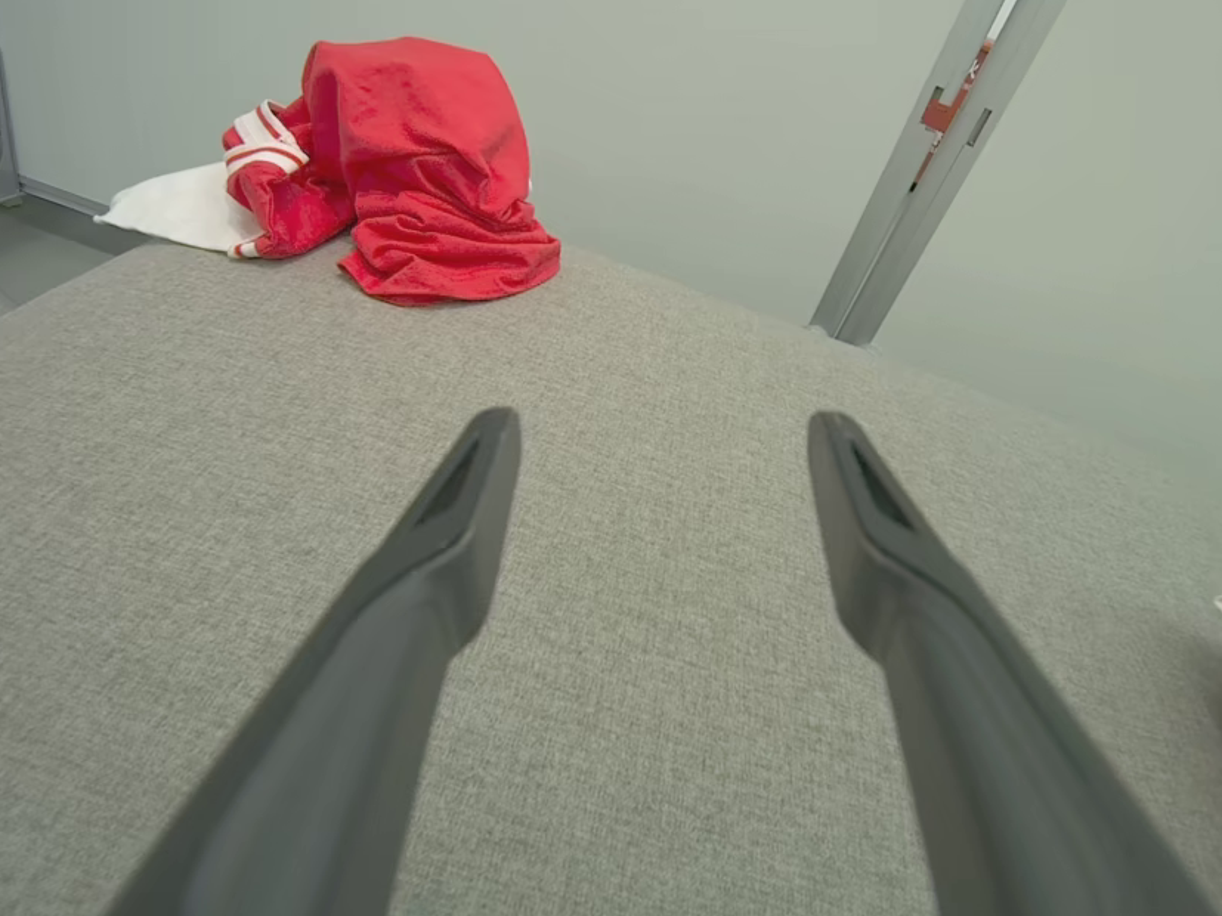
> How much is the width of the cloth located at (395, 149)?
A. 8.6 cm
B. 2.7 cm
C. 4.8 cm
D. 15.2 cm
D
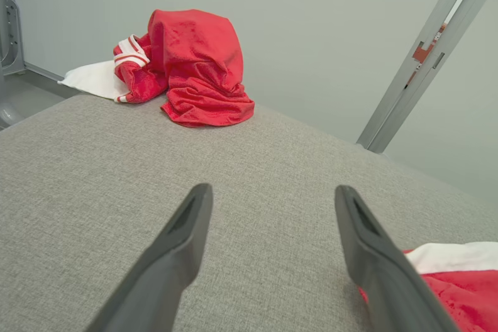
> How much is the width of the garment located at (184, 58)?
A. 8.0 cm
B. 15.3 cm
B
